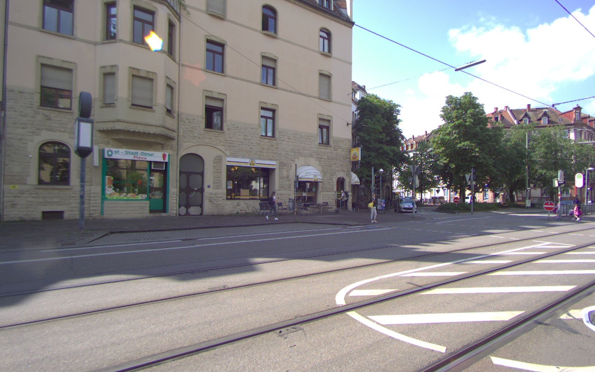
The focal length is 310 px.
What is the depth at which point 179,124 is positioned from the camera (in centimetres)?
1788

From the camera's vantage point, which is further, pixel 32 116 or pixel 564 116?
pixel 564 116

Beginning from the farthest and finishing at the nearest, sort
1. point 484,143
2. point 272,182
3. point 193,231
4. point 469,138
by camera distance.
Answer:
1. point 484,143
2. point 469,138
3. point 272,182
4. point 193,231

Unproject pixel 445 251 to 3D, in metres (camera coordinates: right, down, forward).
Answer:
(3.79, 1.61, 7.83)

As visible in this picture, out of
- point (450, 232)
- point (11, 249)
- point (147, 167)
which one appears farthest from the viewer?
point (147, 167)

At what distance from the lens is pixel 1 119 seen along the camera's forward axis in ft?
44.6

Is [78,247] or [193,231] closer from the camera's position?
[78,247]

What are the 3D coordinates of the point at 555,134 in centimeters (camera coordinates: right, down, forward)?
(4363, -842, 5177)

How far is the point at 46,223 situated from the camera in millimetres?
12862

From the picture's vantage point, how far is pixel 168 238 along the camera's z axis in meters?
11.5

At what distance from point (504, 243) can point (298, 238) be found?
6.33 m

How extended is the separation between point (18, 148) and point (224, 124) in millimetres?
9878

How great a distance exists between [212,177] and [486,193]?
6629cm

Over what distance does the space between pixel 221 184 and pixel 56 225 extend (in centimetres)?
853

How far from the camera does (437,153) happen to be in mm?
39305

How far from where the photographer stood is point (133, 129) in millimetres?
15526

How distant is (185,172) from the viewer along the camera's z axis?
18173mm

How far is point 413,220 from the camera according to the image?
19.0 m

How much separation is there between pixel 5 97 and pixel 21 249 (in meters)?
8.86

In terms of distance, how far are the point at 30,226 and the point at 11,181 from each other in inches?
127

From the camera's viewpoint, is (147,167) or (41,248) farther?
(147,167)

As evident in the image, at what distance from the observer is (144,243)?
32.4 feet

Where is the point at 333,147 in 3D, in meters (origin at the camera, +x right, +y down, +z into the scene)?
(2.92, -2.96, 24.63)
